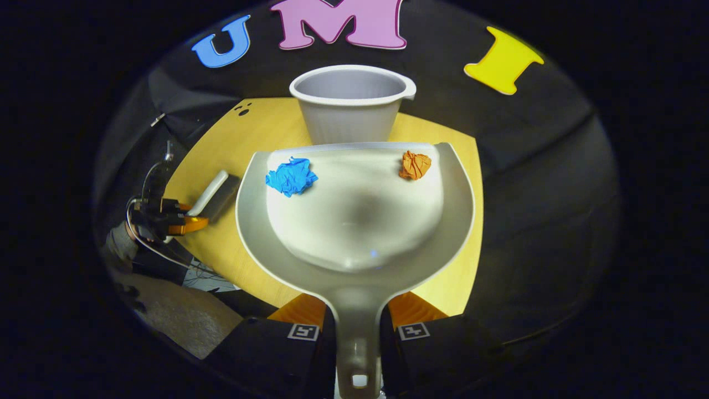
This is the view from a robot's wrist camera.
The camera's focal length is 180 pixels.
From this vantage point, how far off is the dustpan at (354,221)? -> 16.7 centimeters
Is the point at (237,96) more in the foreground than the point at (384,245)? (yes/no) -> no
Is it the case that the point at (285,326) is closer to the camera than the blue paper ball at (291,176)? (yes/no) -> yes
